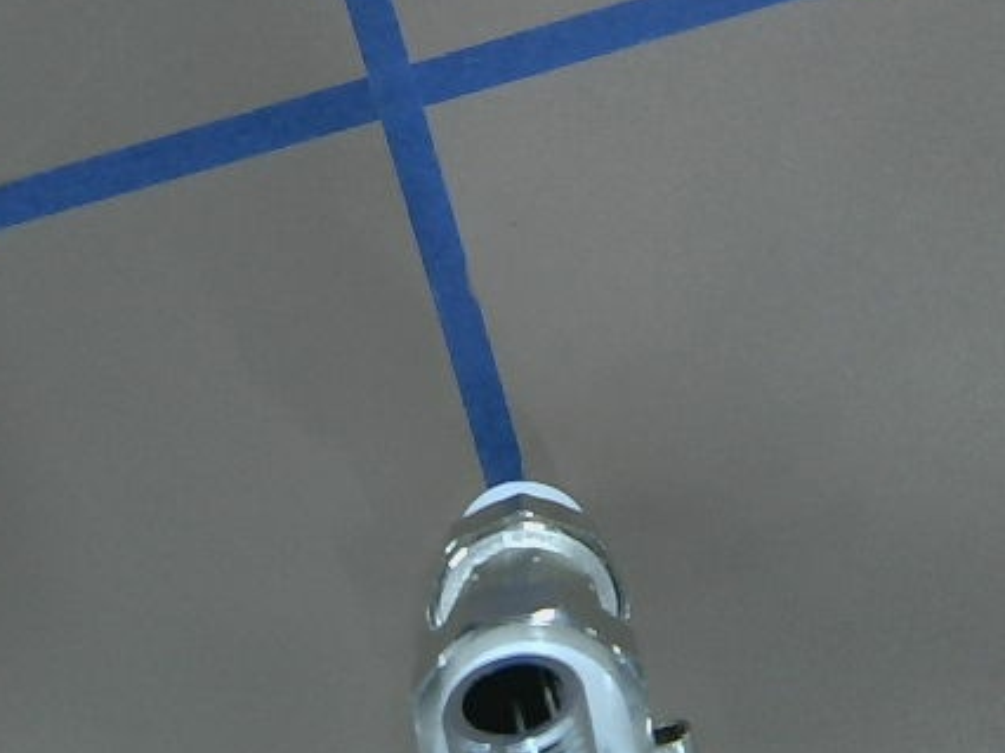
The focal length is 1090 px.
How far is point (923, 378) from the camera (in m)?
0.247
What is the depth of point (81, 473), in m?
0.262
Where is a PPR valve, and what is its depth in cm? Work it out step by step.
Position in the image: (541, 744)
Edge pixels: (418, 686), (634, 649)
Size in pixels = sqrt((634 - 418)^2 + (686 - 649)^2) = 219 px
True size ≈ 3.7 cm
Distance = focal length * true size / size in pixels = 1090 * 3.7 / 219 = 18.4 cm
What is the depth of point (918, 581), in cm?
25.5
